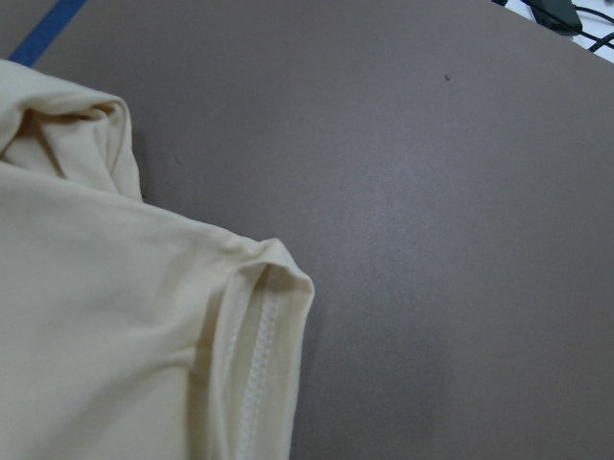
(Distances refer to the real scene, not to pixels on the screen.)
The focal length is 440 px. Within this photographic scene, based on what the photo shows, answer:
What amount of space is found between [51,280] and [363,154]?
0.145m

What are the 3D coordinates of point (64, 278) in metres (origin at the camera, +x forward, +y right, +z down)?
(0.163, -0.090, 0.018)

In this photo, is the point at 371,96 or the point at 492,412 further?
the point at 371,96

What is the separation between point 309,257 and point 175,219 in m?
0.058

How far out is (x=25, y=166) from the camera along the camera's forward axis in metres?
0.177

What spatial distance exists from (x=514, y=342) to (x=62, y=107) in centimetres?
21.9

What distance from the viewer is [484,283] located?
0.691ft

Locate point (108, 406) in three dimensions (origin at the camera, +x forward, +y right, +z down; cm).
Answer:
(15.2, -6.8, 6.1)

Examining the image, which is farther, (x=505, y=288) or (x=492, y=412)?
(x=505, y=288)

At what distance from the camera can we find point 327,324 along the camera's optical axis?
18.5 centimetres

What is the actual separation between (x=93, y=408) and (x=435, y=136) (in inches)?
7.77

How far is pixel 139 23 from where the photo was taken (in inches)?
8.43

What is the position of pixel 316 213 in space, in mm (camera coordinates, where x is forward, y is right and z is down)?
(202, 4, -7)

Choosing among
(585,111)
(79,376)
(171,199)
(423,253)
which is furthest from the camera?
(585,111)

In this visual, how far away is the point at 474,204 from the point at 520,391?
9.0 centimetres

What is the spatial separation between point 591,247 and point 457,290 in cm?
8.8

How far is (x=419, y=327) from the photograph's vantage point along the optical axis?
0.638 ft

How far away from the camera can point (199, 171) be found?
0.195m

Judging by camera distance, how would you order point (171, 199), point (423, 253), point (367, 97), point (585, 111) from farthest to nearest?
point (585, 111)
point (367, 97)
point (423, 253)
point (171, 199)

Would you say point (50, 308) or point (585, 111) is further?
point (585, 111)

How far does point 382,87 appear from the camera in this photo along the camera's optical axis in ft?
0.780

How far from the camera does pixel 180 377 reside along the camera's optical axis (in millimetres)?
162

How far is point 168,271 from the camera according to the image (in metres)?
0.174
